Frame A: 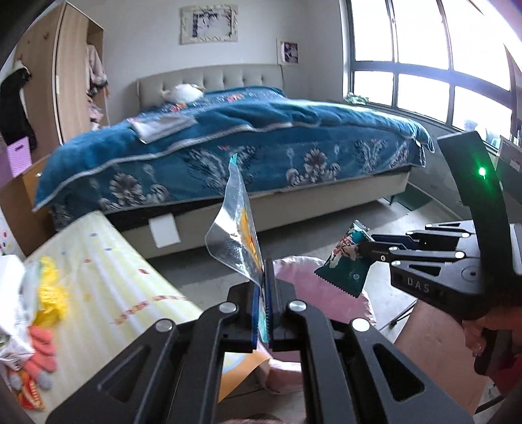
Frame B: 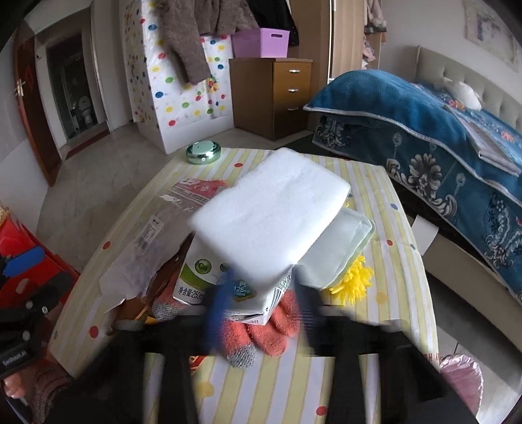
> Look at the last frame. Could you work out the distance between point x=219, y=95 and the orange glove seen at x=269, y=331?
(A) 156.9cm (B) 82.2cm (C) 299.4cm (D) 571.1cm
(A) 156.9cm
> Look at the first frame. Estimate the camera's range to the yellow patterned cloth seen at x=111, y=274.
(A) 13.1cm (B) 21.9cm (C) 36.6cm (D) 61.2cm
(B) 21.9cm
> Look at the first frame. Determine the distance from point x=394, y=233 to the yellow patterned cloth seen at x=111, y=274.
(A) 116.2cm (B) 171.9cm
(A) 116.2cm
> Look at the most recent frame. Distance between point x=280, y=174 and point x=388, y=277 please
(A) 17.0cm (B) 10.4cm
(A) 17.0cm
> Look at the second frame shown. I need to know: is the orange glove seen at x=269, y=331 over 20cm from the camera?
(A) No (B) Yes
(A) No
